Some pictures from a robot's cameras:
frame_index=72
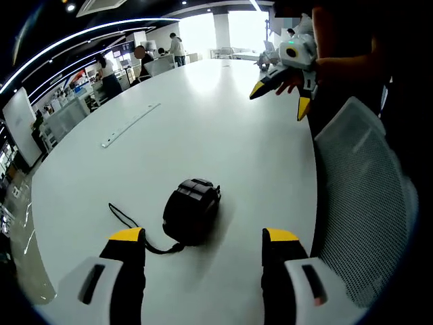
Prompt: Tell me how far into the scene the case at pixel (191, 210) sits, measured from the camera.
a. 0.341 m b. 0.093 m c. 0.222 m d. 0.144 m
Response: d

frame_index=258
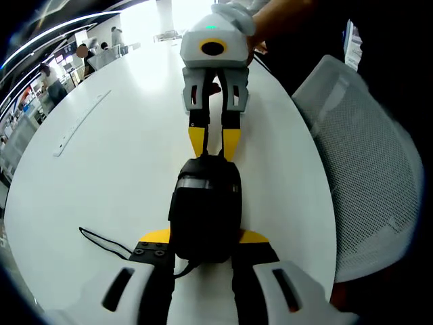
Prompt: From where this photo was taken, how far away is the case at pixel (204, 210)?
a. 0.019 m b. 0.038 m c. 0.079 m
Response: c

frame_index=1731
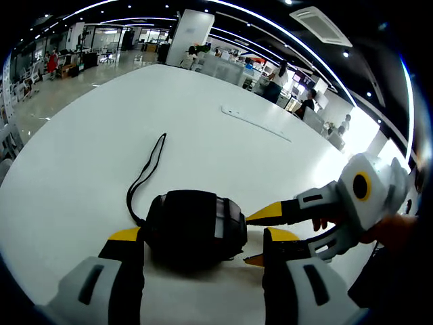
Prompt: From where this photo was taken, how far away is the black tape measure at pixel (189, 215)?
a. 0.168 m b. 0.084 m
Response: b

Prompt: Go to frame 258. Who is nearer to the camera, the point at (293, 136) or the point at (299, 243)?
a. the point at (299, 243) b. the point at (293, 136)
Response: a

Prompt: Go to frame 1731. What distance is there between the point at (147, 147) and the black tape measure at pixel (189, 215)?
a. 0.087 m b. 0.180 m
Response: b

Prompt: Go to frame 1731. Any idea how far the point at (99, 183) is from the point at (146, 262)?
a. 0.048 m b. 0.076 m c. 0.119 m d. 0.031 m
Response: c

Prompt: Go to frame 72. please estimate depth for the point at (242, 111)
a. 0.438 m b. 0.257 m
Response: a

